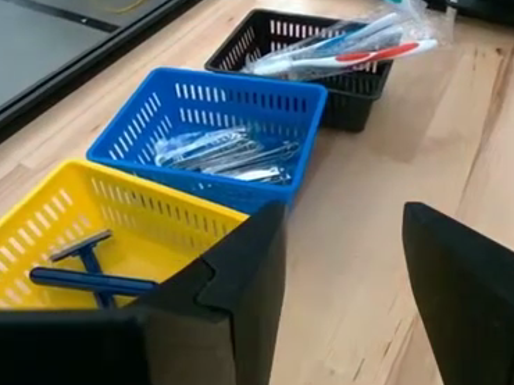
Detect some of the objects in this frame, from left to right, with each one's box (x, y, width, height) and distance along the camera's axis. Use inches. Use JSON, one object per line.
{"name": "blue plastic basket", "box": [88, 68, 240, 146], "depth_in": 15.6}
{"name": "clear plastic packet", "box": [153, 126, 147, 57], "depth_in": 14.6}
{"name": "black plastic basket", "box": [206, 10, 186, 122], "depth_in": 14.4}

